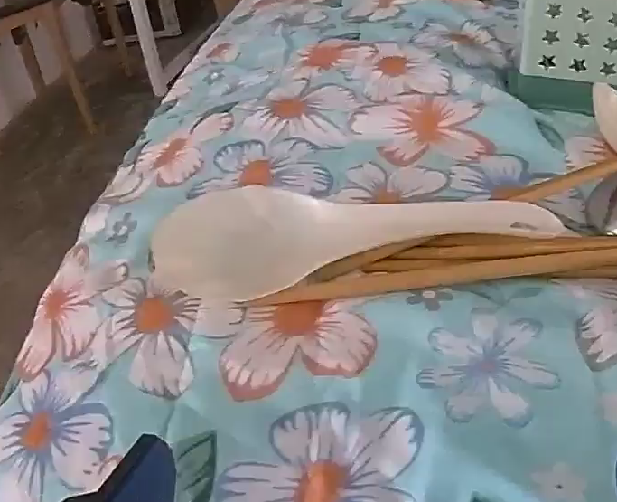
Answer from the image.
Prompt: The spot at (x=295, y=475): less than 0.3 m from camera?
Response: yes

Prompt: camera-to-spot at (x=32, y=34) minus camera-to-spot at (x=492, y=59)?
Response: 1.254 m

Prompt: Any idea how far the spot at (x=285, y=161) is from the spot at (x=295, y=475)?
Response: 0.158 m

Prompt: I'd like the distance from the camera to the spot at (x=285, y=161).
Response: 0.276 m

Prompt: The spot at (x=501, y=162) is how far from the camera?
Response: 0.265 m

Prompt: How far off is the spot at (x=464, y=60) from whoever took this picture?
Response: 0.340 m

Prompt: From this vantage point, how far off is the spot at (x=79, y=357)?
Response: 0.216 m

